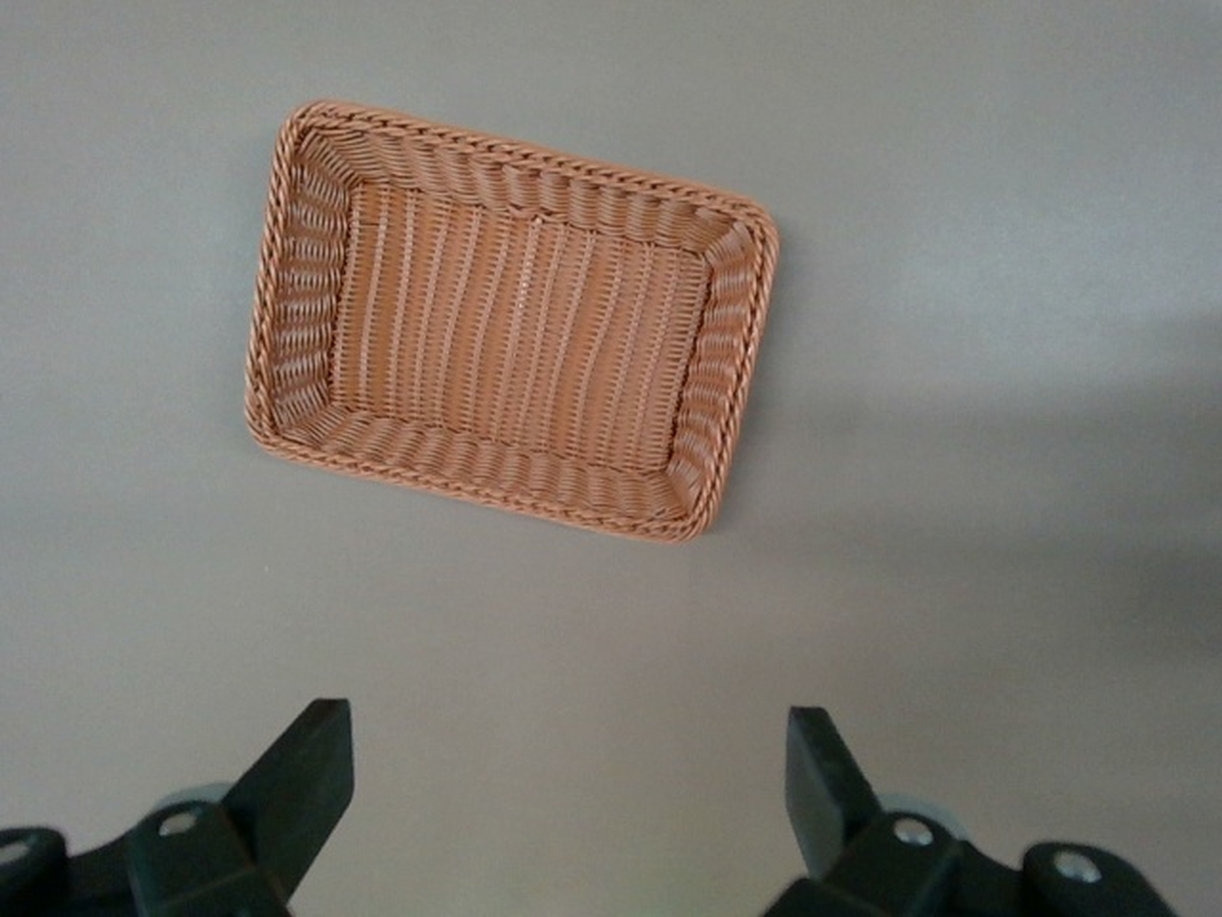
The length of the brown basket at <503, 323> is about 342 mm.
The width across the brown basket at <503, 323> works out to 243 mm.
